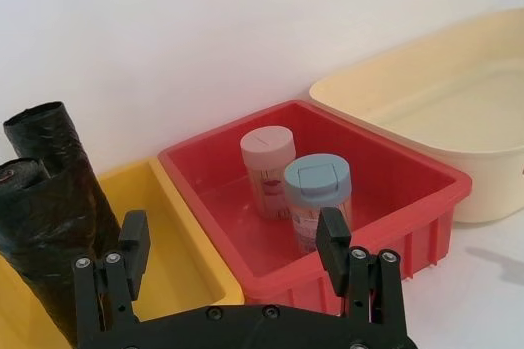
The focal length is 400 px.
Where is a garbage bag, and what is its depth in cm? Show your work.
Pixel: (29, 238)
Edges: (16, 269), (96, 209)
Apparent span = √((96 - 16)² + (269 - 209)²) = 100 px
Physical span ≈ 5.9 cm
Depth = focal length × physical span / apparent span = 400 × 5.9 / 100 = 23.6 cm
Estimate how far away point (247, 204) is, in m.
0.44
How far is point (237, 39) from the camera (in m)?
0.43
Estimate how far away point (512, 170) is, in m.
0.31
